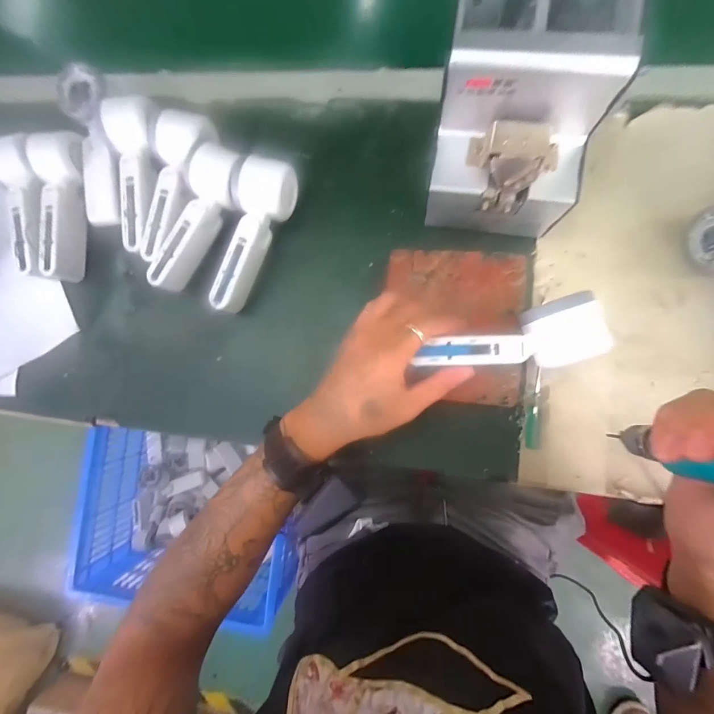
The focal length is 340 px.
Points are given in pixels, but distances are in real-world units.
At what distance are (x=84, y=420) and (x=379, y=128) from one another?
0.472 meters

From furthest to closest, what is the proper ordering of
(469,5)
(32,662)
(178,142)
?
(32,662), (178,142), (469,5)

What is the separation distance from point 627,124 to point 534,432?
33.0 centimetres

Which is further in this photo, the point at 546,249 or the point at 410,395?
the point at 546,249

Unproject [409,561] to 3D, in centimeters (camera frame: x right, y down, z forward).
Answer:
(6.6, 26.0, 43.8)

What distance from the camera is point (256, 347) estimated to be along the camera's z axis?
1.382 feet

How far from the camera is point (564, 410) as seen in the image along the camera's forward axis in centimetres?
34.3

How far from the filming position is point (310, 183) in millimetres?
398

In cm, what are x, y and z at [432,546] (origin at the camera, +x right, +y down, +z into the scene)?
(9.8, 24.7, 45.0)

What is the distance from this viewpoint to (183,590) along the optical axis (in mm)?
274

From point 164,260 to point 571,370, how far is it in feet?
1.445

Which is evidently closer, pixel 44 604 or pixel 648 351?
pixel 648 351

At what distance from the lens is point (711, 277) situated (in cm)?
33.1

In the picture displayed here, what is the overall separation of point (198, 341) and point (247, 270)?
106 millimetres

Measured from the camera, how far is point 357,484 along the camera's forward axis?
0.283m

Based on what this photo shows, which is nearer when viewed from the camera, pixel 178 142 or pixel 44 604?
pixel 178 142

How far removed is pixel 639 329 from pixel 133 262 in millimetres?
556

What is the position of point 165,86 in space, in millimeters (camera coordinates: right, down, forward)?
(-234, -332, 423)

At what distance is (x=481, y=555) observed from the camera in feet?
1.435

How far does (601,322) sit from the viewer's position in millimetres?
280

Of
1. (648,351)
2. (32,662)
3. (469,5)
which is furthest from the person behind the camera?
(32,662)

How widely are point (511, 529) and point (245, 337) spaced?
1.416 ft

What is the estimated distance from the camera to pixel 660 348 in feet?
1.097
